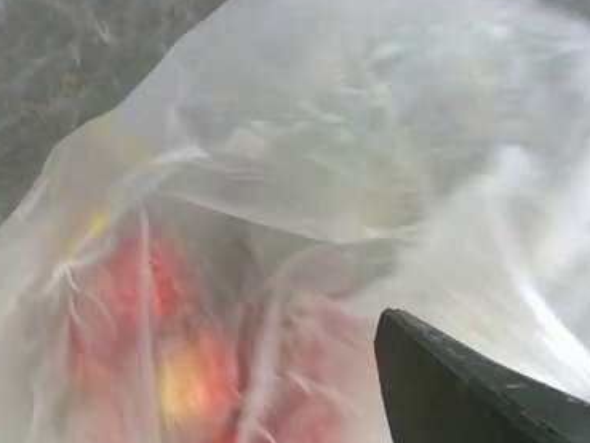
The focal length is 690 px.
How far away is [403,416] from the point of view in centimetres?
13.4

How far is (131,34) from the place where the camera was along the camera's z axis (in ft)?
1.071

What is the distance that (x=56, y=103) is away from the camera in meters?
0.308

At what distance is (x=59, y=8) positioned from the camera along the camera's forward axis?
1.018ft

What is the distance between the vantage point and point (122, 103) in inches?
12.47

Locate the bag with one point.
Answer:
(360, 159)

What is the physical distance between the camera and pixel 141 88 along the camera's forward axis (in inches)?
12.45

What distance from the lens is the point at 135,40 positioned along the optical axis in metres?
0.327
